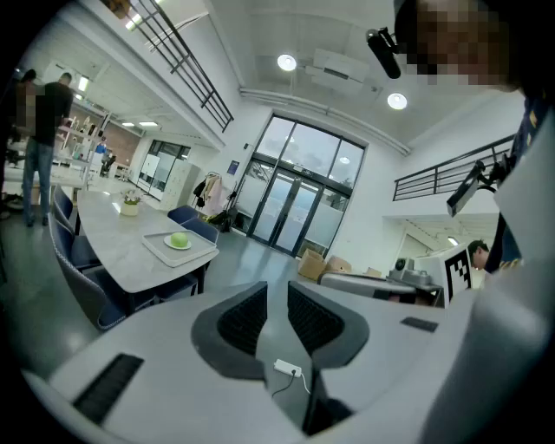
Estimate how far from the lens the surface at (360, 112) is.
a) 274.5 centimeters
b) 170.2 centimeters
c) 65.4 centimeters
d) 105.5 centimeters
a
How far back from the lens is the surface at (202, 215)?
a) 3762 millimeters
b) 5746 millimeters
a
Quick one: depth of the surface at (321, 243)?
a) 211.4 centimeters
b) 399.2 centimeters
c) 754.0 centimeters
b
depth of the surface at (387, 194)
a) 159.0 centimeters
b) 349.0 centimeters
b
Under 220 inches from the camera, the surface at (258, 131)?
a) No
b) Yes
b
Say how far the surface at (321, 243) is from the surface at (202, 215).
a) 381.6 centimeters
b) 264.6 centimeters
a
